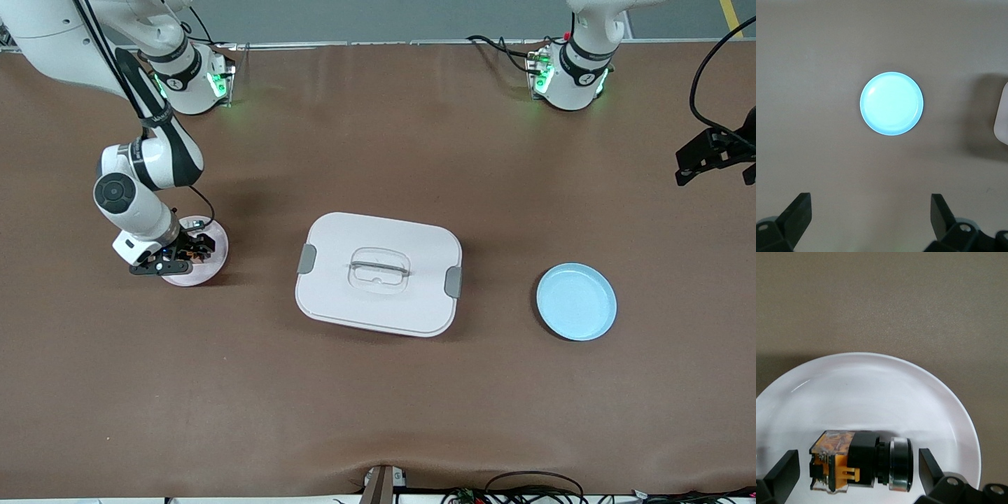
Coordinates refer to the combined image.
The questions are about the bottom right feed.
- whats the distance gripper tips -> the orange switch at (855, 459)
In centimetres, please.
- 3.7 centimetres
